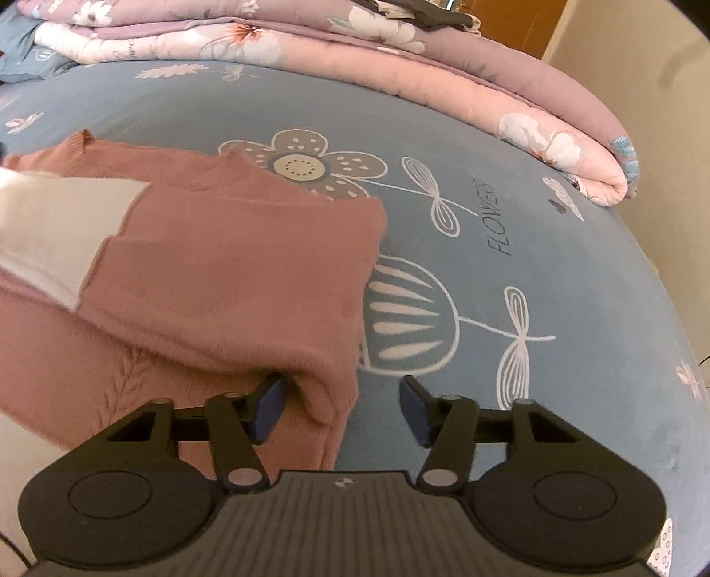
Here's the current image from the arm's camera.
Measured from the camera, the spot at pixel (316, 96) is 45.5 cm away.
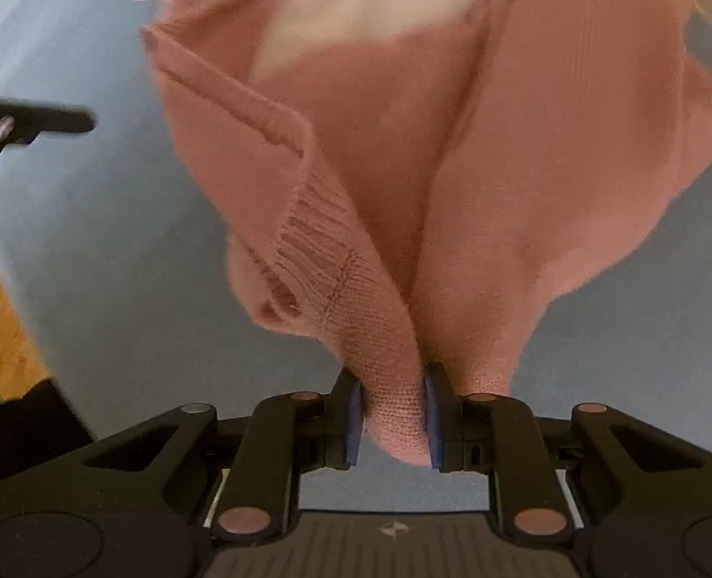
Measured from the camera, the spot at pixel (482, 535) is 5.7 cm away.
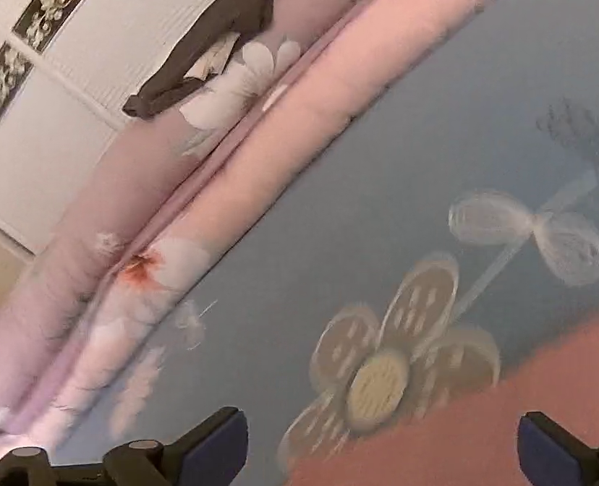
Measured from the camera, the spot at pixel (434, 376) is 30.8 cm away.
